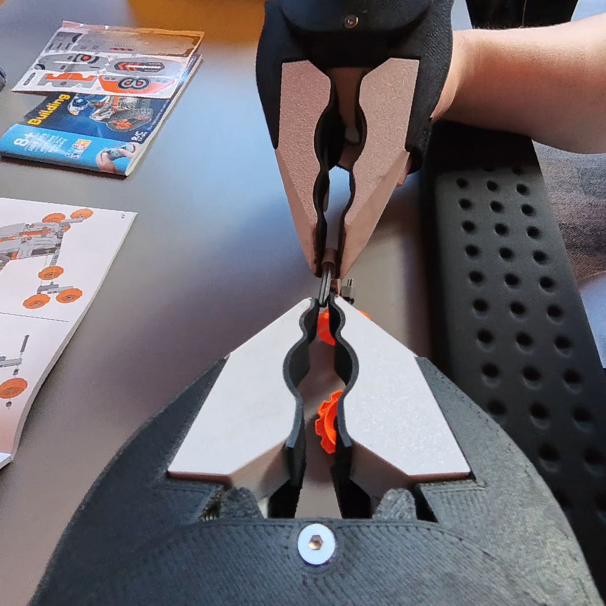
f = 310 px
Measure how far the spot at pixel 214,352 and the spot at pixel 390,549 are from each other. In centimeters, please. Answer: about 18 cm
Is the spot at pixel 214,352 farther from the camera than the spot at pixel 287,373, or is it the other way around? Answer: the spot at pixel 214,352
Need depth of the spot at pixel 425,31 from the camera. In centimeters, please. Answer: about 15 cm
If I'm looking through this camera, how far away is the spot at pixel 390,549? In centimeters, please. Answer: about 5 cm
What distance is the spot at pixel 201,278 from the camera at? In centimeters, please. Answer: about 24 cm
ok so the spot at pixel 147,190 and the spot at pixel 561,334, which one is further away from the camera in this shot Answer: the spot at pixel 147,190
